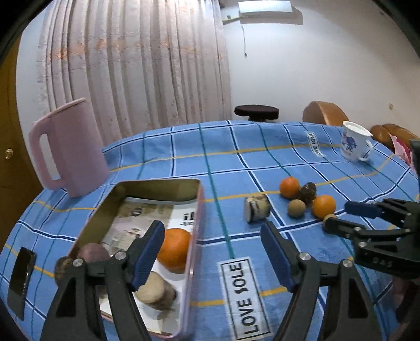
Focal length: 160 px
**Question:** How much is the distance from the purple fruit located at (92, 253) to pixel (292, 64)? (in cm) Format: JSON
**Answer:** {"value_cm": 282.6}

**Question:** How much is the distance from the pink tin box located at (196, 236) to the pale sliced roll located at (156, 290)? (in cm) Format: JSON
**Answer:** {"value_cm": 6.8}

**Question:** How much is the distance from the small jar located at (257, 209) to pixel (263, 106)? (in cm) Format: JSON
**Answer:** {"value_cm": 231.7}

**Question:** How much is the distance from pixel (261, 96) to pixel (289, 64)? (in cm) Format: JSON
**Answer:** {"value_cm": 76.2}

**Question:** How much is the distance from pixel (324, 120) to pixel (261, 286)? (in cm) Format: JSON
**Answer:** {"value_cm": 142.9}

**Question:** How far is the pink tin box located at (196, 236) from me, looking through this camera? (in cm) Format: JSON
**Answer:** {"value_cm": 15.6}

